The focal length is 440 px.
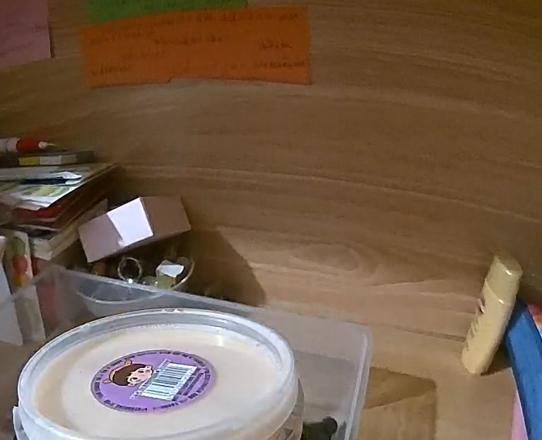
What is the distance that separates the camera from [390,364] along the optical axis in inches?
13.78

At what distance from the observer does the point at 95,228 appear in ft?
1.129

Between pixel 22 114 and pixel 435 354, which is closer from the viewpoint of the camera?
pixel 435 354

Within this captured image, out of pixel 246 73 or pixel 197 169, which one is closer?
pixel 246 73

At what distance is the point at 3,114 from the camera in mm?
398

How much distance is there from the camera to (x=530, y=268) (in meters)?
0.342

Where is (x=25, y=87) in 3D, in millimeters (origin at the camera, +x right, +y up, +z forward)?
(-236, 148, 382)

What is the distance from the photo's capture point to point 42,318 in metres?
0.307

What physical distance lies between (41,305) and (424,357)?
12.96 inches

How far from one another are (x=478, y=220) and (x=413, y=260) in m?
0.069

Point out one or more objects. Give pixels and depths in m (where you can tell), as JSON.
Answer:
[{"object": "clear plastic bin", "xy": [341, 350]}, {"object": "cream tube", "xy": [490, 304], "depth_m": 0.315}]

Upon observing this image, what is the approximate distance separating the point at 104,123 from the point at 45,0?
0.142 meters

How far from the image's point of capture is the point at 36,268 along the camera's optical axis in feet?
1.074

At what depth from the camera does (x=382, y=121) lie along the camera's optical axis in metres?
0.337

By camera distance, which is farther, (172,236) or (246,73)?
(172,236)

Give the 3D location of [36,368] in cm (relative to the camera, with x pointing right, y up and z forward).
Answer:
(-5.5, -3.5, 8.9)

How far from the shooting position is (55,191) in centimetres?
31.7
